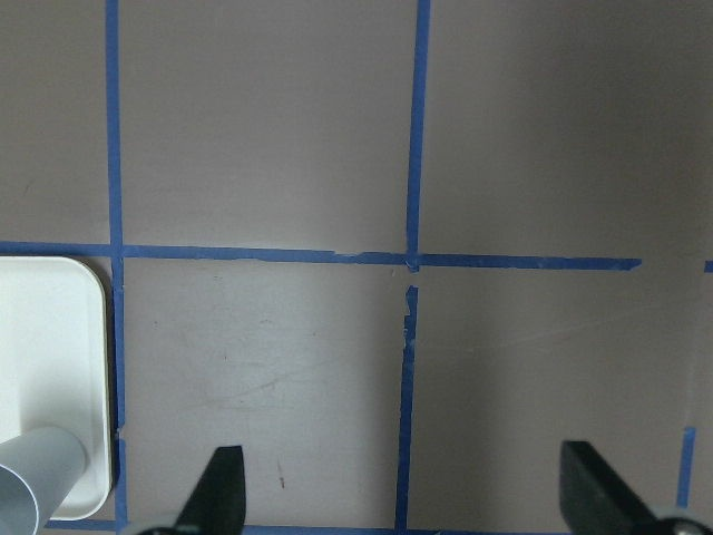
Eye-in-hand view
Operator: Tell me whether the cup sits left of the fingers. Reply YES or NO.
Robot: YES
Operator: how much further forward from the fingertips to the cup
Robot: 20.9cm
